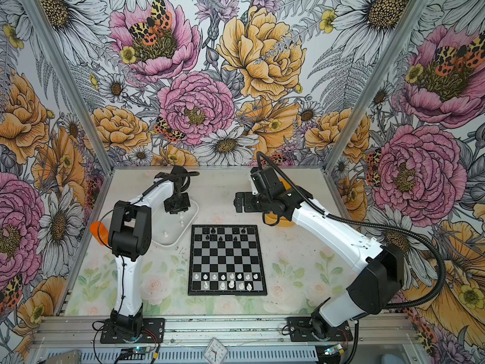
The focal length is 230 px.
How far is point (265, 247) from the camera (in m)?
0.95
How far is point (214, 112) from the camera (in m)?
1.04
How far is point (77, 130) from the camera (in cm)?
100.2
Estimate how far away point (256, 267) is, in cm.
88.1
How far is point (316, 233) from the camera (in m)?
0.53
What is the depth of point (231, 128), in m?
1.10
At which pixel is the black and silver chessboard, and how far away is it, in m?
(231, 263), 0.888 m
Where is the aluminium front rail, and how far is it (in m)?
(255, 331), 0.766 m
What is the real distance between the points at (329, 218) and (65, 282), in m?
0.97
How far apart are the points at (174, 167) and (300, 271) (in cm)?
62.6
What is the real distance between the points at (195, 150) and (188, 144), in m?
0.05
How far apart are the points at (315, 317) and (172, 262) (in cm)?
52.2
